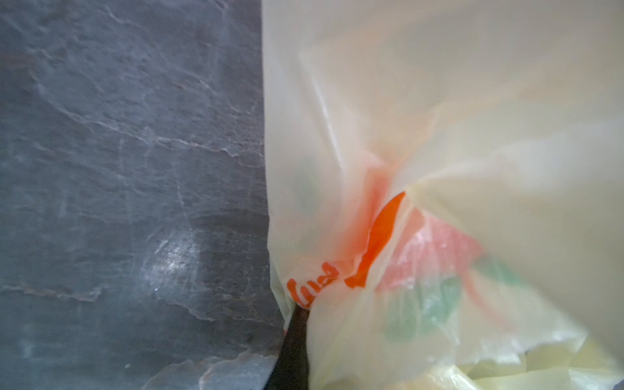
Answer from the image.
Q1. How far is pixel (96, 371) from me, looking through this camera?
[1] 6.5 in
[2] 3.1 in
A1. 2

Q2. the depth at pixel (117, 326)?
[1] 6.4 in
[2] 4.5 in
[3] 3.1 in
A2. 3

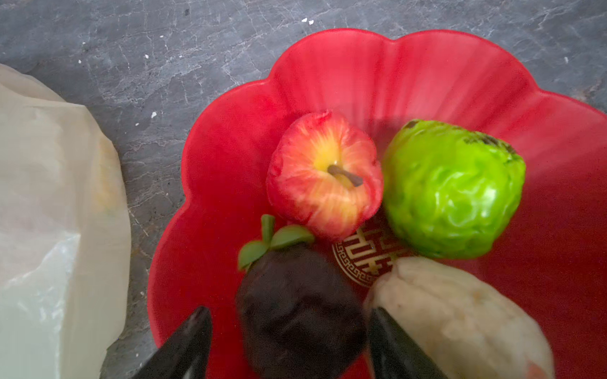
Q3. How far is pixel (14, 56) from me, looking through this camera?
[1] 16.9 in
[2] 9.4 in
A3. 2

Q4. the depth at pixel (43, 326)?
[1] 3.6 in
[2] 2.0 in
A4. 1

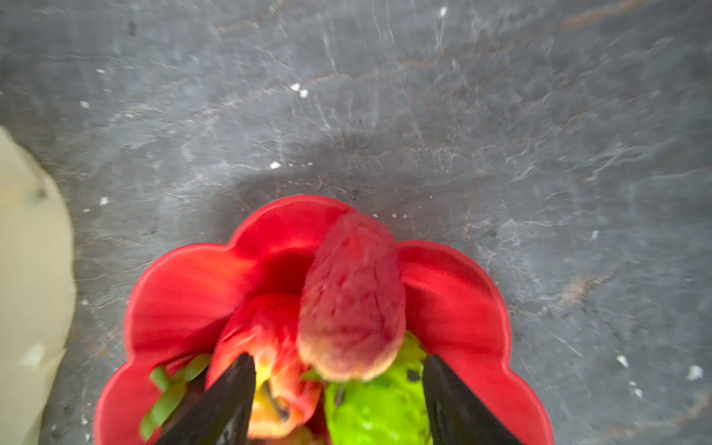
Q5. How far is pixel (100, 71) from me, looking through this camera?
[1] 7.4 in
[2] 1.9 in
[3] 3.8 in
[4] 1.0 in
A5. 1

Q6. the depth at pixel (451, 183)?
[1] 24.3 in
[2] 6.9 in
[3] 13.0 in
[4] 3.7 in
A6. 2

